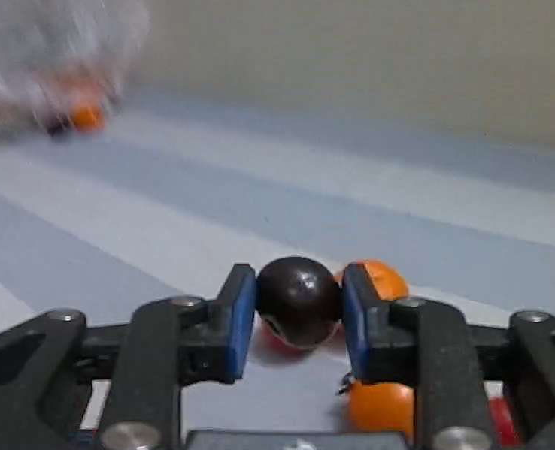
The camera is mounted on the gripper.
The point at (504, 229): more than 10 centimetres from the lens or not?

yes

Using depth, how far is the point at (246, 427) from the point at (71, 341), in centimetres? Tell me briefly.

As the crow flies, the point at (246, 427) to the point at (71, 341) is 15.1 centimetres.

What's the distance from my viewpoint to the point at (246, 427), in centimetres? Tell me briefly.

Relative to the camera, the point at (246, 427) sits at a depth of 21.9 centimetres.

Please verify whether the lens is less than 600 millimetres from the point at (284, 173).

yes

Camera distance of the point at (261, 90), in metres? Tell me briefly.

Relative to the camera, the point at (261, 90) sits at a depth of 0.548 metres.

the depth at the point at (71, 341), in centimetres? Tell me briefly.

The depth of the point at (71, 341) is 8.4 centimetres.

